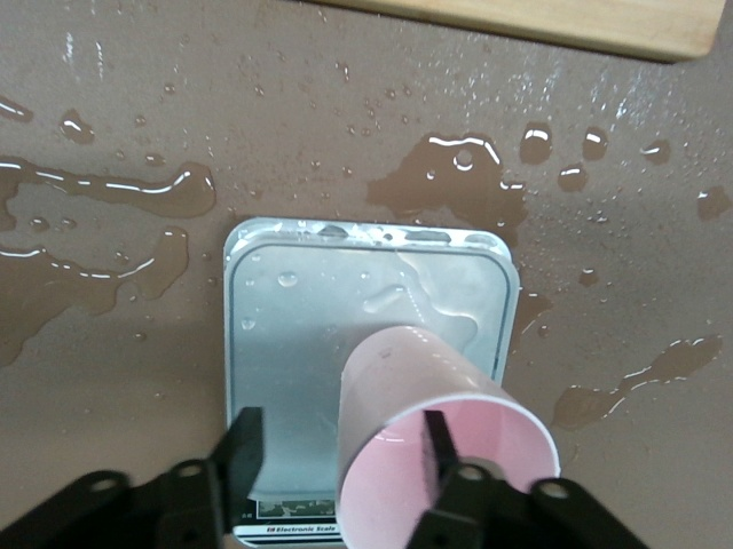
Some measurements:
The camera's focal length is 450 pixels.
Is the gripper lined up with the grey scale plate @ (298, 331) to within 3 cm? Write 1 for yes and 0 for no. 0
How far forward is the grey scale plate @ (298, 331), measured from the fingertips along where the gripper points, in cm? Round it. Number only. 5
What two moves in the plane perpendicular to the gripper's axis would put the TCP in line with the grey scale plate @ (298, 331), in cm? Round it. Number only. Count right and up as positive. (-2, 3)
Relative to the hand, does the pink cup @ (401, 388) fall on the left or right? right
